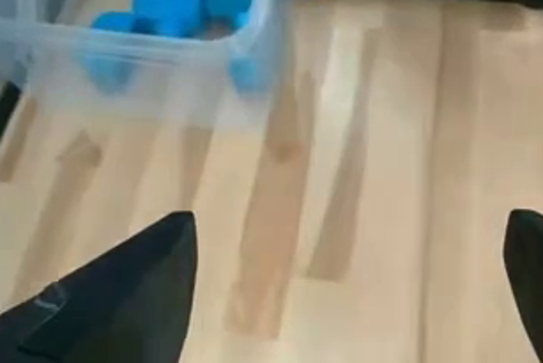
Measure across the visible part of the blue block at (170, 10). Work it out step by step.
True span ≈ 6.4 cm
Edges: (133, 10), (204, 10)
Span in pixels = 204 - 133 = 71 px
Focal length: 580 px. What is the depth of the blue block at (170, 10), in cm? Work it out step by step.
Depth = focal length * true span / span in pixels = 580 * 6.4 / 71 = 52.3 cm
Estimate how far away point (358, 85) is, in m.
0.510
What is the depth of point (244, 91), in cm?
49.5
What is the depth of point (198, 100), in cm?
48.8
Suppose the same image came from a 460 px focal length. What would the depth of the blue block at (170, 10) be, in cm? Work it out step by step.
Depth = focal length * true span / span in pixels = 460 * 6.4 / 71 = 41.5 cm
